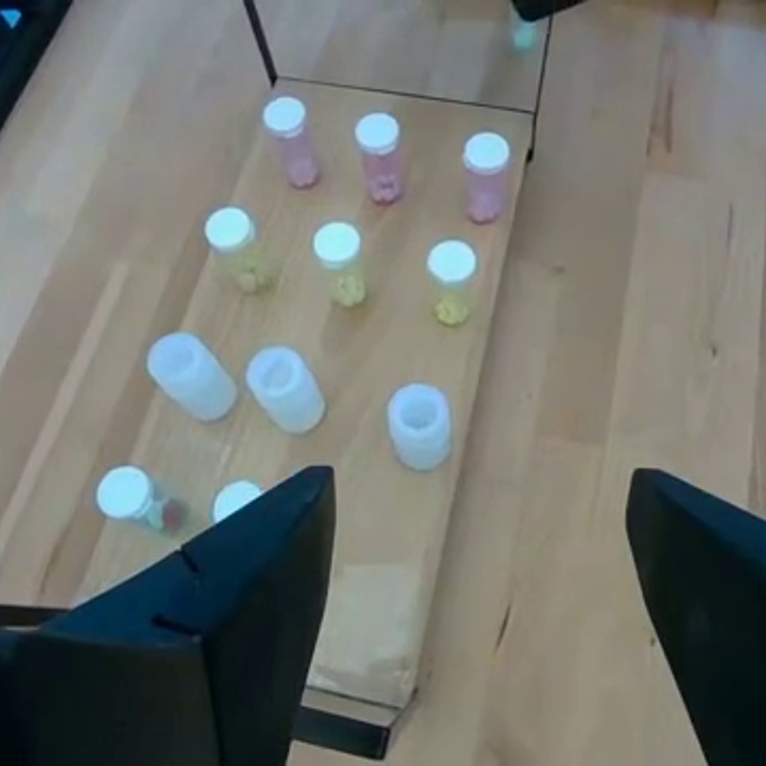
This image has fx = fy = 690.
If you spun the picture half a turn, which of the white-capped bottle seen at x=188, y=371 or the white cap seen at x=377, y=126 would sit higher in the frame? The white-capped bottle
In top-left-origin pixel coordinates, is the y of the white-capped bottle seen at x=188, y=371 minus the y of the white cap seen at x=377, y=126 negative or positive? Positive
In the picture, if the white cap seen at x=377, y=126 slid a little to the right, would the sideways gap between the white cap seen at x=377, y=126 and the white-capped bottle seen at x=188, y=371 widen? Yes
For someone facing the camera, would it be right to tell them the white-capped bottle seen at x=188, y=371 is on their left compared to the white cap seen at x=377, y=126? No
